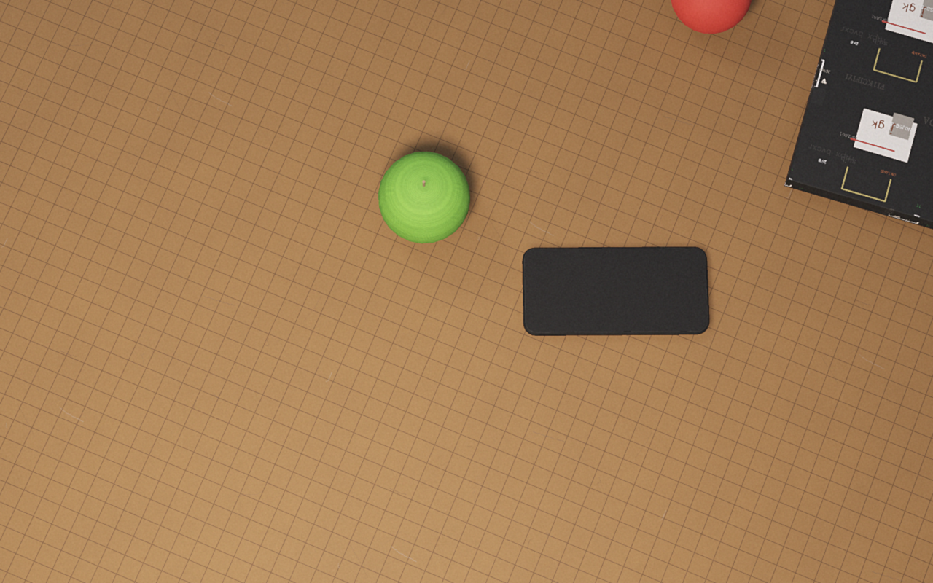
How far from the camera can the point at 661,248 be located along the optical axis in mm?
1675

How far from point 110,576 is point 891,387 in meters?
0.676

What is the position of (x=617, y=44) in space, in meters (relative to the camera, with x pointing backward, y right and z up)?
(-1.728, 0.134, 0.220)

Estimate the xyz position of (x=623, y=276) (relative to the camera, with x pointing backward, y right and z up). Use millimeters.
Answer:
(-1668, 135, 13)

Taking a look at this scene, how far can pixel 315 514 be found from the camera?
63.93 inches

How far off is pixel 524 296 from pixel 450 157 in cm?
14.2

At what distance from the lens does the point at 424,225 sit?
1624 mm

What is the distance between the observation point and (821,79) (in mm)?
1701

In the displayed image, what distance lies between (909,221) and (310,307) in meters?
0.523

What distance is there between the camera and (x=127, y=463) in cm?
163.2

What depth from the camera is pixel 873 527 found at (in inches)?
64.10

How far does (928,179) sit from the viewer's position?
1681mm

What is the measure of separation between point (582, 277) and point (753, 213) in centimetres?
16.2

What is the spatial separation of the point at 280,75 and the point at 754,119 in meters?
0.419

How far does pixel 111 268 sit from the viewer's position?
167.2 centimetres

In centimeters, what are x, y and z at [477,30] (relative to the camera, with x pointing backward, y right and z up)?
(-172.9, 0.9, 23.1)

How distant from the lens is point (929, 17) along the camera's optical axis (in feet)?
5.631

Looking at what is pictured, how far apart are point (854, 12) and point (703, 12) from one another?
14.3cm
